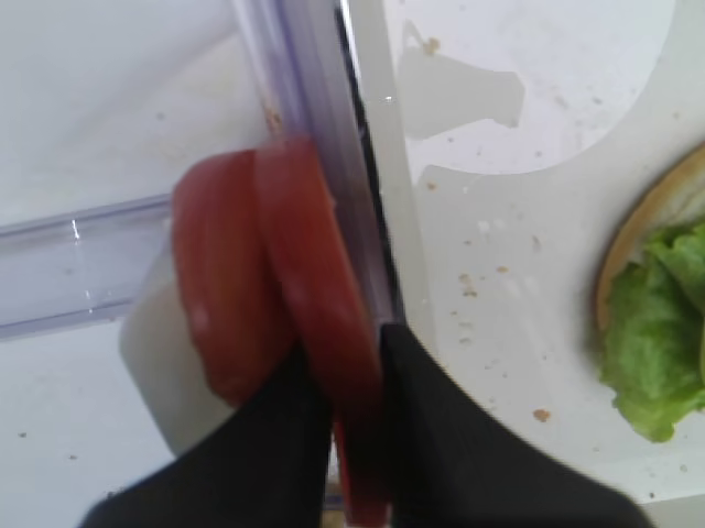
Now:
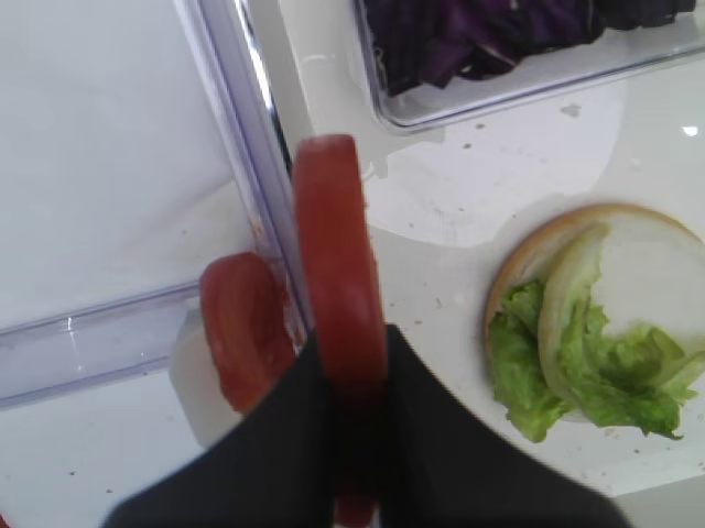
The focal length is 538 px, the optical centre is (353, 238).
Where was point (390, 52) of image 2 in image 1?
out of view
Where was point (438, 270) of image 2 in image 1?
[545, 194]
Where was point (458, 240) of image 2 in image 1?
[584, 149]
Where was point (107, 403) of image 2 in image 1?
[61, 354]
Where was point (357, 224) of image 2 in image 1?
moved
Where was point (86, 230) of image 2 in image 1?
[5, 104]
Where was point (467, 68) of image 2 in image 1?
out of view
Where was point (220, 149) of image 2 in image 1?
out of view
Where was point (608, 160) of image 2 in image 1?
out of view
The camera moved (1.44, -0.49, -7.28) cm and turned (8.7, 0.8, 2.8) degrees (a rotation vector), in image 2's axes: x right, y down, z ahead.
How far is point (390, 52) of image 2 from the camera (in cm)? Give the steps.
Same point in image 1: out of view, so can't triangulate
Depth ≈ 16.1 cm
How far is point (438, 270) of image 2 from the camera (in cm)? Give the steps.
Same point in image 1: (545, 194)
Lens distortion: small
Corrected for the turn = (545, 194) rotated by (-8.7, -0.8, -2.8) degrees = (536, 267)
Parallax in x = 536 − 438 = 98 px
Pixels from centre = 536 − 353 = 183 px
Depth = (focal length × move right − pixels from centre × move ahead) ÷ parallax = (538 × 1.44 − 183 × (-7.28)) ÷ 98 = (774.72 − (-1332.24)) ÷ 98 = 2106.96 ÷ 98 = 21.5 cm
